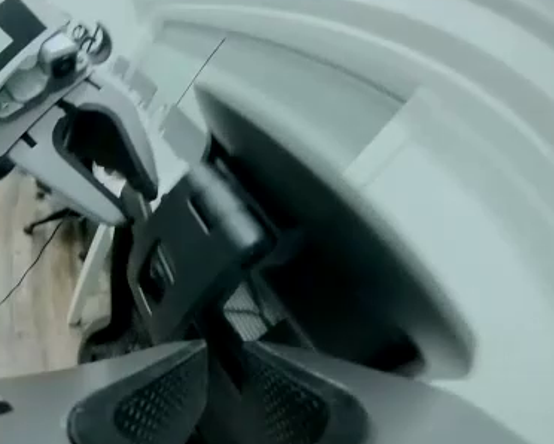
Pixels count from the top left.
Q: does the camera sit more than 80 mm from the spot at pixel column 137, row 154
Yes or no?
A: Yes.
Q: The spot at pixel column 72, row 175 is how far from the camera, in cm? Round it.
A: The camera is 11 cm from the spot at pixel column 72, row 175.
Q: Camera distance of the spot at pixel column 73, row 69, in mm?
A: The depth is 104 mm.
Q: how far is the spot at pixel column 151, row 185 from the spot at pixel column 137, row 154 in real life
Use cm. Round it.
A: Straight line: 3 cm.
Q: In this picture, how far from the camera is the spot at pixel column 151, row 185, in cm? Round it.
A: The depth is 16 cm.
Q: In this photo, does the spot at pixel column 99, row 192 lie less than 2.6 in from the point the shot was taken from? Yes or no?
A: No.
